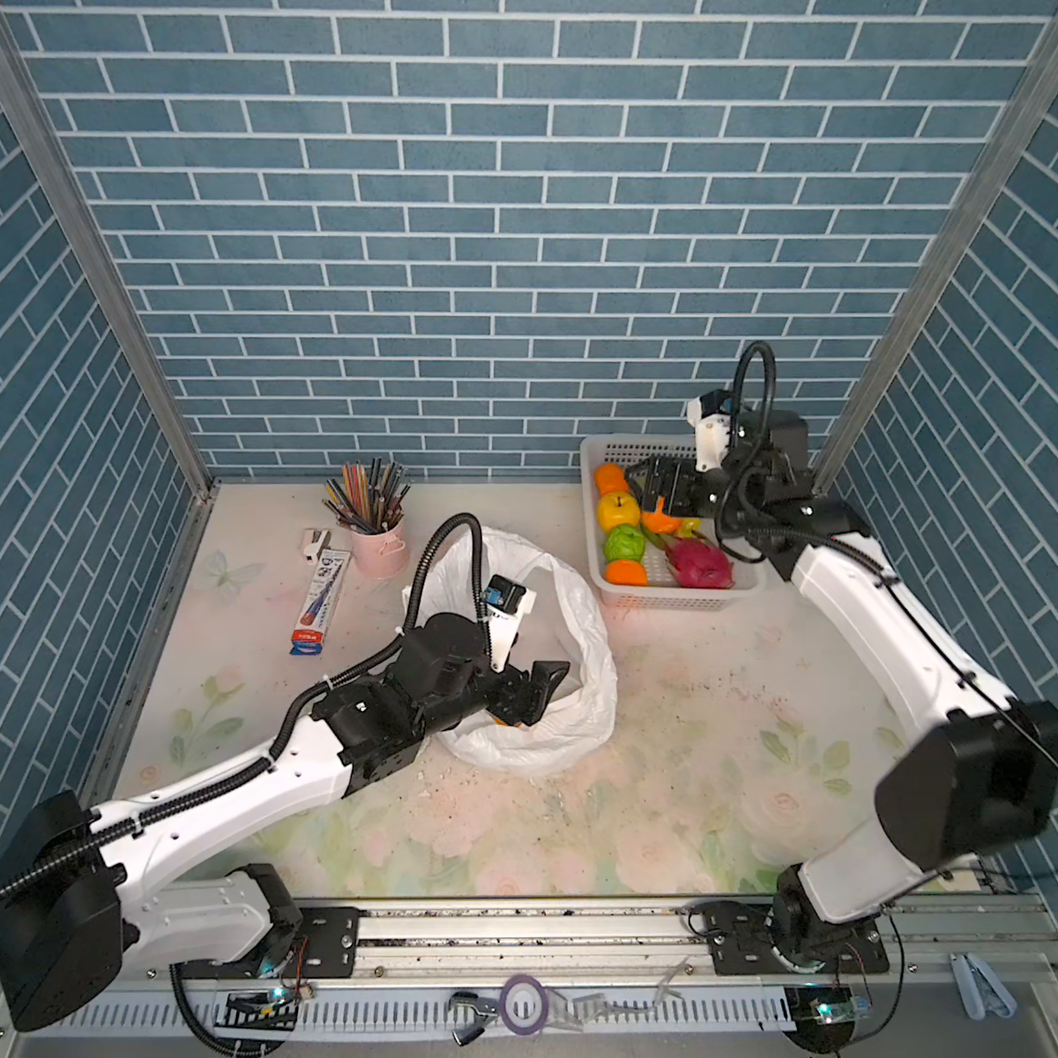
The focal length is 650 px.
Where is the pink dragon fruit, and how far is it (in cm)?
(696, 563), 102.2 cm
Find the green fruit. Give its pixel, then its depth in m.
(625, 541), 1.061 m
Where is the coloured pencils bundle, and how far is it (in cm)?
(356, 495), 103.0 cm
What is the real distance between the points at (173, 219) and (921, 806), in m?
1.067
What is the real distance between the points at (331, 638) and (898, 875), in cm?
76.7
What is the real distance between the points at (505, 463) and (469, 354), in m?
0.252
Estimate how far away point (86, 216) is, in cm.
87.2
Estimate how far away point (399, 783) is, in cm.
87.5
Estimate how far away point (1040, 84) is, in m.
0.754
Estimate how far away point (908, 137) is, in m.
0.821
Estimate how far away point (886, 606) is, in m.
0.521
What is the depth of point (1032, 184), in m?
0.791
